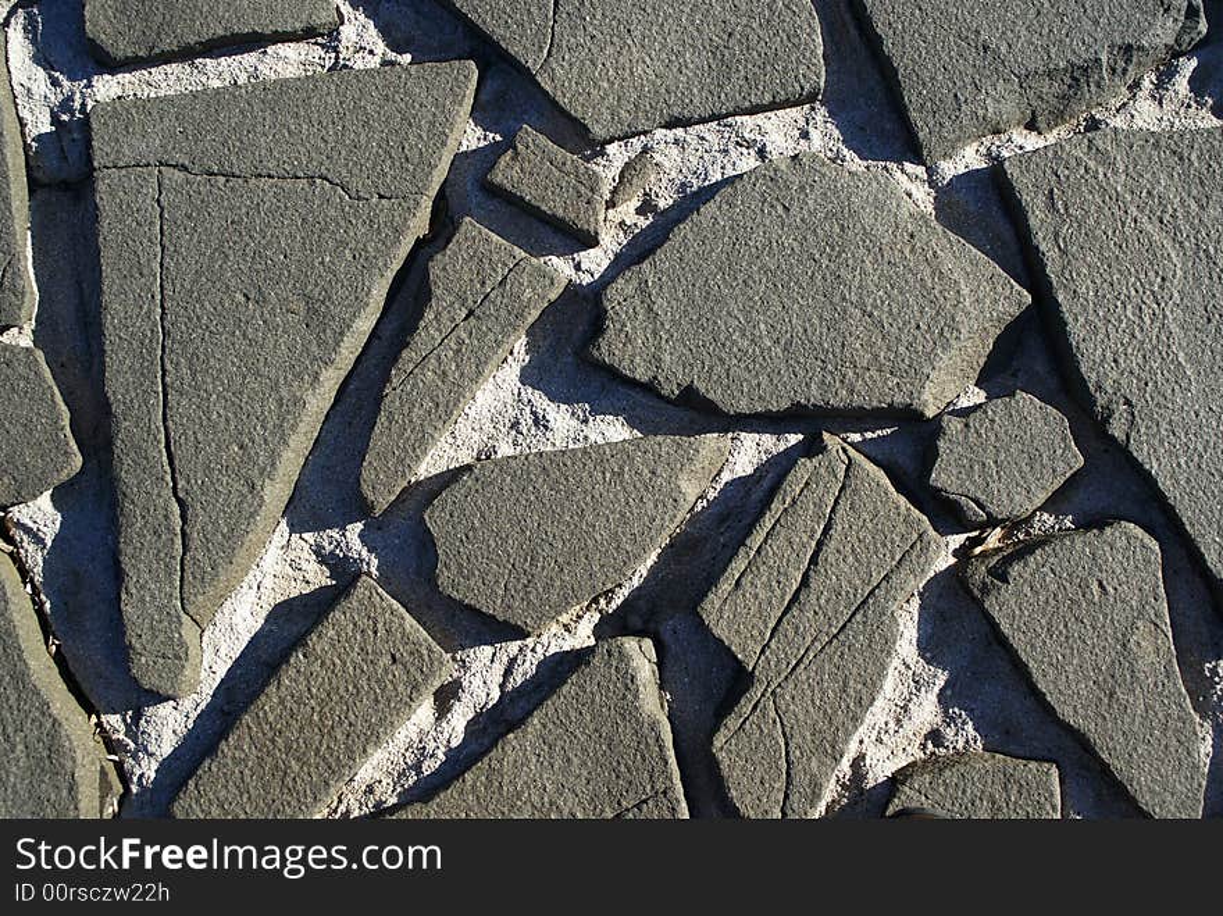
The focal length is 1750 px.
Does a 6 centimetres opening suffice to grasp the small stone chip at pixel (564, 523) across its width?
No.

